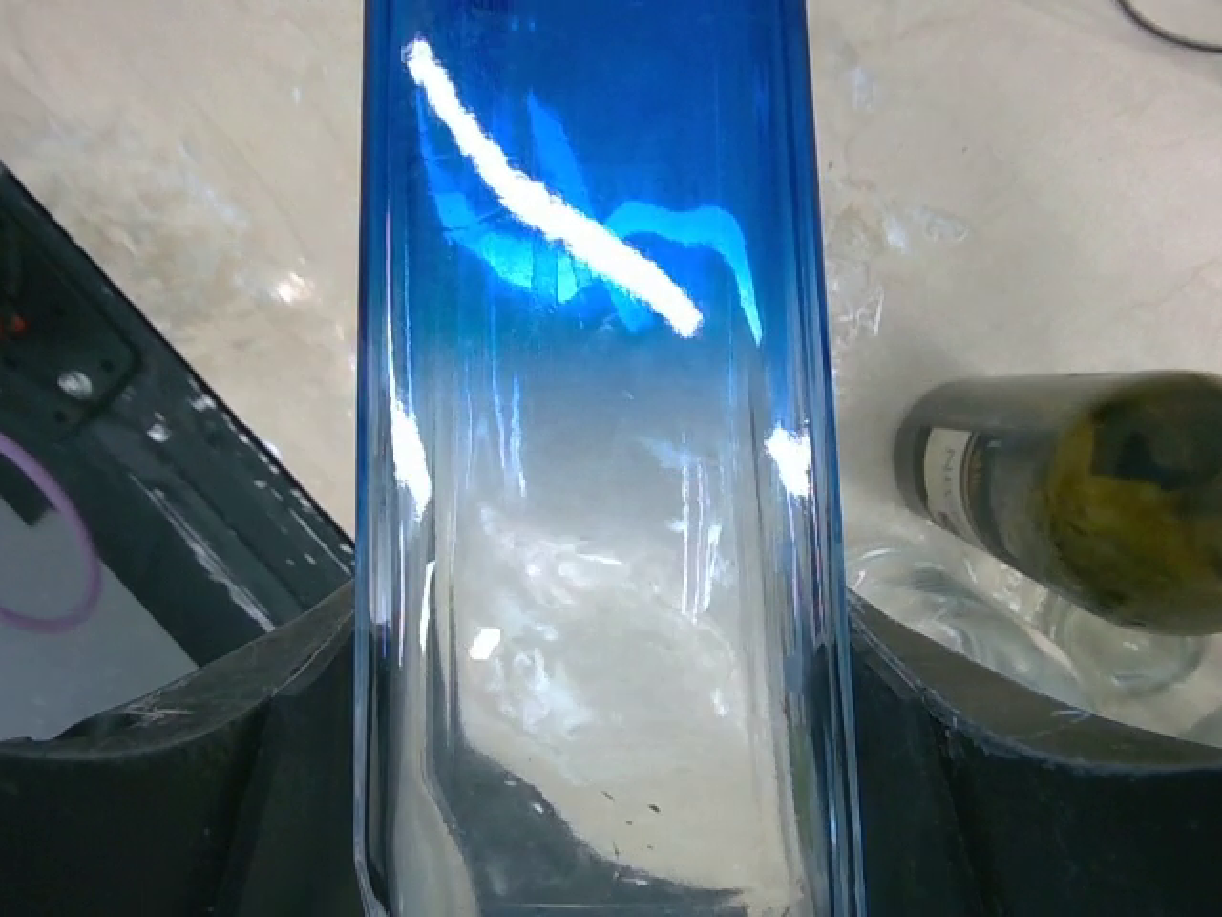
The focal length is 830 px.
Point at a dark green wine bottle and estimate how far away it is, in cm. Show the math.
Location: (1144, 486)
Opposite edges: (1150, 373), (1150, 629)
Size in pixels = 629 - 373 = 256 px
Actual size ≈ 6.9 cm
Distance from the camera = focal length * actual size / size in pixels = 830 * 6.9 / 256 = 22.4 cm
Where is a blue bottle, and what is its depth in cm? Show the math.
Location: (604, 717)
Opposite edges: (359, 458), (835, 458)
Size in pixels = 835 - 359 = 476 px
Actual size ≈ 5.8 cm
Distance from the camera = focal length * actual size / size in pixels = 830 * 5.8 / 476 = 10.1 cm
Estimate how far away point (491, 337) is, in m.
0.103
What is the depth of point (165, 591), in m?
0.452
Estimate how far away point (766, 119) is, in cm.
10.3
